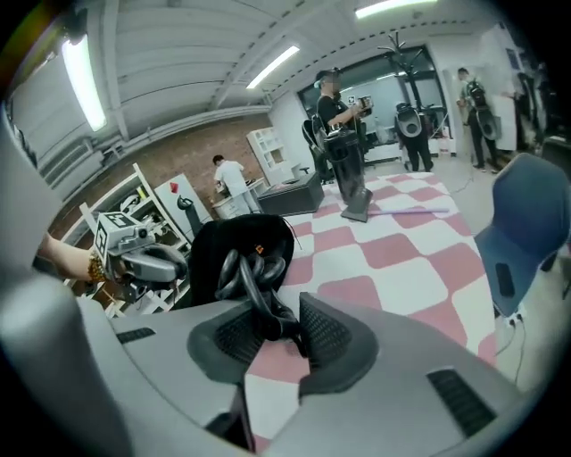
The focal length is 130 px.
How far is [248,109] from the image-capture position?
9.144ft

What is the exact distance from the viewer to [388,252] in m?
0.188

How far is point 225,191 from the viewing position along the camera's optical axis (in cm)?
277.6

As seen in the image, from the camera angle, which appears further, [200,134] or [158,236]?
[200,134]

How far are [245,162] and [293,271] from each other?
12.072 feet

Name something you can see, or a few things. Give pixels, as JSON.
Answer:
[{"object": "looped black cord", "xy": [250, 273]}]

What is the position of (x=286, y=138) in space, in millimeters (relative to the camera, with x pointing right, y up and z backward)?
(82, 2709, -3714)

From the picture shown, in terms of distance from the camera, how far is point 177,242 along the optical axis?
1788 millimetres

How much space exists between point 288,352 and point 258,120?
4.824 m

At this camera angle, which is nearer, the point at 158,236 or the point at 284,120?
the point at 158,236

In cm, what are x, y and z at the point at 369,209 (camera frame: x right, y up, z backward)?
(21.2, 4.4, -30.1)

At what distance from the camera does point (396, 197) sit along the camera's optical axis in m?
0.286

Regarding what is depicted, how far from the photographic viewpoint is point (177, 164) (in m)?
2.208

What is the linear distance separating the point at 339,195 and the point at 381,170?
9.697 ft

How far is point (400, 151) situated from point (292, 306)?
376.4 cm

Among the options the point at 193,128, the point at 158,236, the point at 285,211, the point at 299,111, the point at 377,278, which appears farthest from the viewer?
the point at 299,111

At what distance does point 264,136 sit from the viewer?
335.6 cm

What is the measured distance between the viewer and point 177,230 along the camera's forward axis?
5.806ft
